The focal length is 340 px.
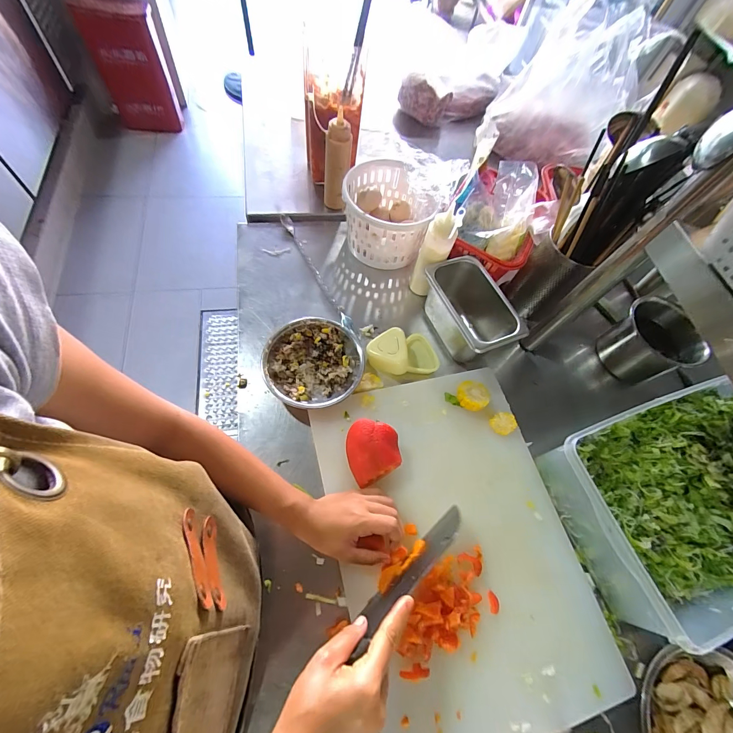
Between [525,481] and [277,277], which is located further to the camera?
[277,277]

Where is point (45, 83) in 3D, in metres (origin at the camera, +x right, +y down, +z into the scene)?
(-1.200, -1.057, 1.272)

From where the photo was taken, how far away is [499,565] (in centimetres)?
44.4

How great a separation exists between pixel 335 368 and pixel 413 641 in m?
0.36

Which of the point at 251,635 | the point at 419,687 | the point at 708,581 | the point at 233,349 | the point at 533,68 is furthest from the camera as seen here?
the point at 233,349

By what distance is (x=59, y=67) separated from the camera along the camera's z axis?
126.1 cm

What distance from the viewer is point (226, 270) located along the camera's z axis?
4.495ft

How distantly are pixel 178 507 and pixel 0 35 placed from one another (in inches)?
76.95

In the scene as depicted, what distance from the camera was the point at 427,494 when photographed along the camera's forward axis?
18.64 inches

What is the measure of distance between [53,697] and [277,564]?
341mm

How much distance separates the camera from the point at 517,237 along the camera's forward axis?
61.2 centimetres

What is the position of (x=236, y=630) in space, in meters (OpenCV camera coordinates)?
(-0.104, 0.210, 0.271)

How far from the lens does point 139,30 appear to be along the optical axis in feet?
4.03

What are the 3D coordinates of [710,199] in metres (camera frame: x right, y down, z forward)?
(0.352, -0.171, 0.349)

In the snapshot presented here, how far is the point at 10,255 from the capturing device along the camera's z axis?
183 millimetres

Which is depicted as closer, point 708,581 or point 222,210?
point 708,581

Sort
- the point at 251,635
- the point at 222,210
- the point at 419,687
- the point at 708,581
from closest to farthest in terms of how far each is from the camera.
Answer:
1. the point at 251,635
2. the point at 419,687
3. the point at 708,581
4. the point at 222,210

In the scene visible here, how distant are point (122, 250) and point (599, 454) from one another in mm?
1692

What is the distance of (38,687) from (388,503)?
0.35 meters

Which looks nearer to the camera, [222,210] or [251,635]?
[251,635]

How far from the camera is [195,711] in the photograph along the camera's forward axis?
7.96 inches

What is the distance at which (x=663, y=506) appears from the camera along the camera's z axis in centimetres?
48.8

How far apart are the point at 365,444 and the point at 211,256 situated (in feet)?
4.30
